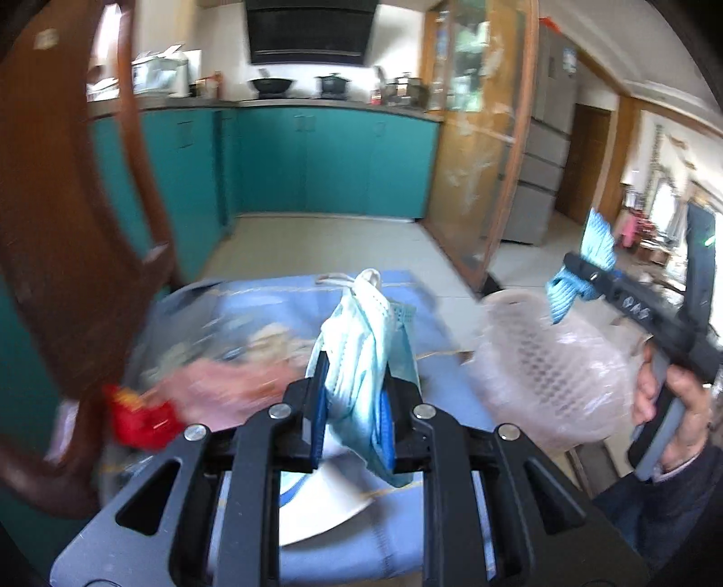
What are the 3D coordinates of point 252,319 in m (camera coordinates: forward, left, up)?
(0.363, 0.134, -0.039)

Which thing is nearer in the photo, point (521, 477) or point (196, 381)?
point (521, 477)

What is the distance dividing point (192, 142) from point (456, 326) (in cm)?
129.9

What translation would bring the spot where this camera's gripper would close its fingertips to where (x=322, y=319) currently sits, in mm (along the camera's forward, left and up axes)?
(243, 37, -3)

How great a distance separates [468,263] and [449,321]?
410mm

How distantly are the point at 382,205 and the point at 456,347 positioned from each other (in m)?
1.620

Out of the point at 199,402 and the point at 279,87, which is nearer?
the point at 199,402

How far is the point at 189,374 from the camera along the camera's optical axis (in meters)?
0.193

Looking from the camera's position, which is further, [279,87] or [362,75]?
[362,75]

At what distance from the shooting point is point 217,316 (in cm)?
36.0

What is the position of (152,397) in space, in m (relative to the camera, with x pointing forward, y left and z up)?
(0.185, 0.174, -0.094)

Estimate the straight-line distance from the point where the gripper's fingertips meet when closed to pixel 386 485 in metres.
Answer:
0.155

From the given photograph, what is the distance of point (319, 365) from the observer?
99 millimetres

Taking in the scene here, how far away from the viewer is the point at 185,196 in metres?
0.878

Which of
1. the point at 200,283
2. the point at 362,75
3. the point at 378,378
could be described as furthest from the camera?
the point at 362,75

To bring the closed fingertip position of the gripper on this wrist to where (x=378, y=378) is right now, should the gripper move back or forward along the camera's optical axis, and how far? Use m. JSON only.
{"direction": "back", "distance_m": 0.037}

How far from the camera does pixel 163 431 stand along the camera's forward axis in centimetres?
16.0

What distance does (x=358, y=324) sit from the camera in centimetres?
10.2

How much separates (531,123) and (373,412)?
6.940 ft

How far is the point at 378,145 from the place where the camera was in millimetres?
1568

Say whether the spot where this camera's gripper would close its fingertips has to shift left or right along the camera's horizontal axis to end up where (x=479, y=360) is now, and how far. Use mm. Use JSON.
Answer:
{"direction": "right", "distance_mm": 147}

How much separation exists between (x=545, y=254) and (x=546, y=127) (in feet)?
3.414

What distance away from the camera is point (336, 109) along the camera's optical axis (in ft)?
4.608

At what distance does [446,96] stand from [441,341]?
1.786 m

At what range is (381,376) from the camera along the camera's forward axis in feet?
0.307

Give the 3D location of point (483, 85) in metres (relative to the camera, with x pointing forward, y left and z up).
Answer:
(1.009, -0.681, 1.055)

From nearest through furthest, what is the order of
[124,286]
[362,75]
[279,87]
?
[124,286]
[279,87]
[362,75]
